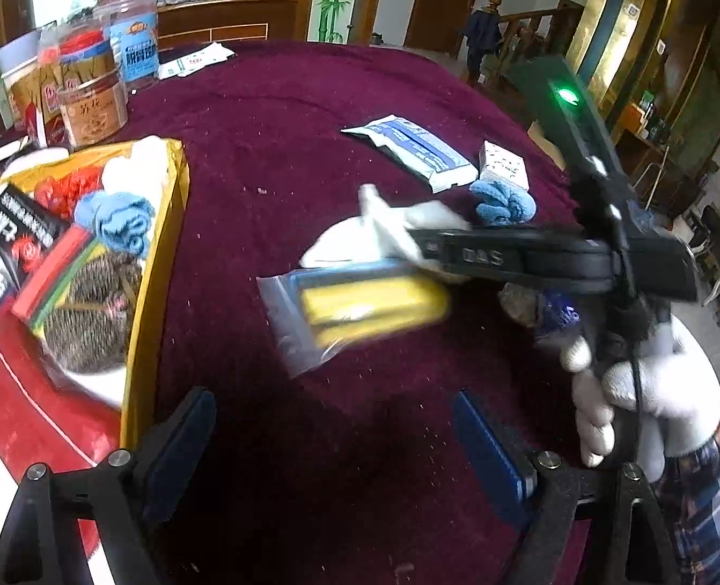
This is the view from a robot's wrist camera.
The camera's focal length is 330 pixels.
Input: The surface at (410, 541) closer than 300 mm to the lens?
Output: yes
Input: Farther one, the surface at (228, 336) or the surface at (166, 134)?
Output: the surface at (166, 134)
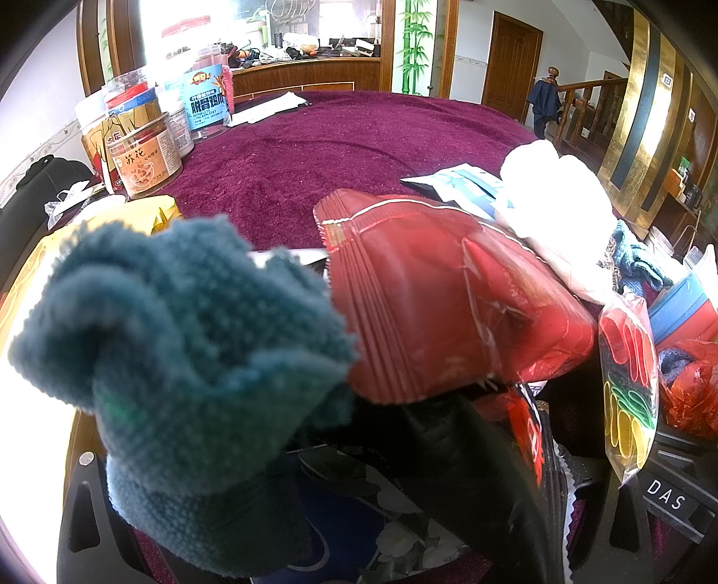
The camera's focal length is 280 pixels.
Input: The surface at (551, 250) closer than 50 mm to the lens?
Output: no
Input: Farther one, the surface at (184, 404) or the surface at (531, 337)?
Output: the surface at (531, 337)
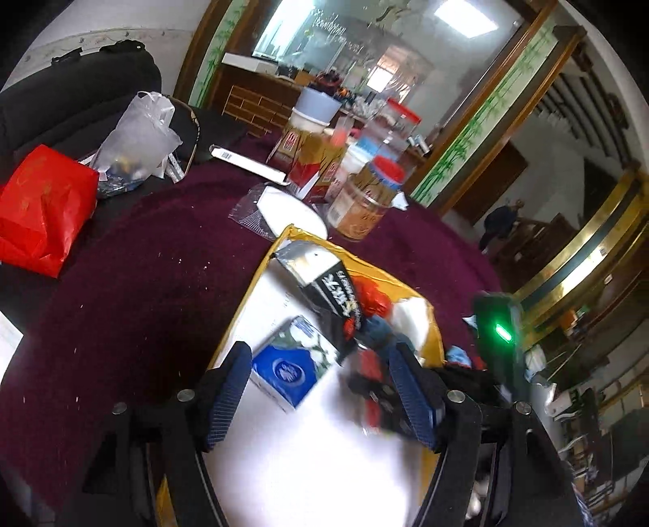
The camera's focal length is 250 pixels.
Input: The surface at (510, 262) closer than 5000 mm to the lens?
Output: yes
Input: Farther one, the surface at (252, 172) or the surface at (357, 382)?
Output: the surface at (252, 172)
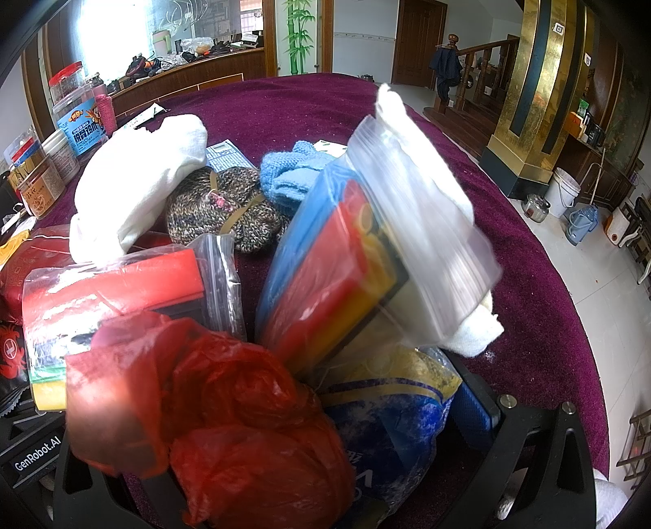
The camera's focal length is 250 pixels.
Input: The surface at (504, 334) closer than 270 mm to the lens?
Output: yes
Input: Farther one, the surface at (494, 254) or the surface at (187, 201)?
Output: the surface at (494, 254)
